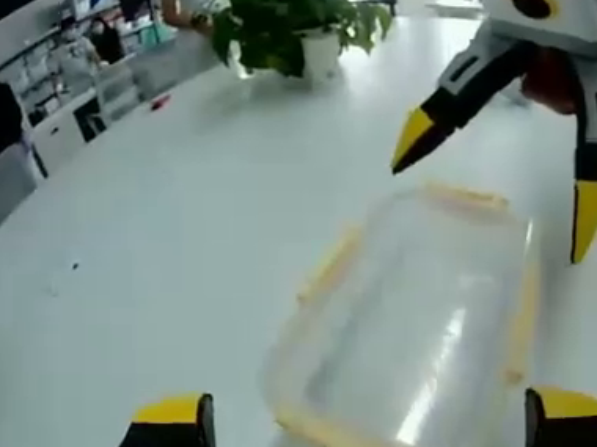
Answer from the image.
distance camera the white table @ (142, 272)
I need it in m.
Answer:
It's 0.334 meters away.
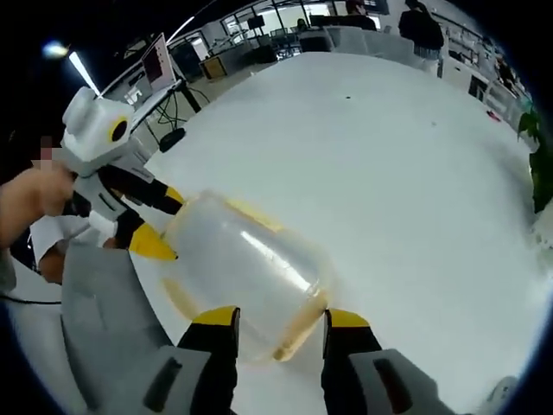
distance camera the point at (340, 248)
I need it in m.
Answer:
It's 0.197 meters away.
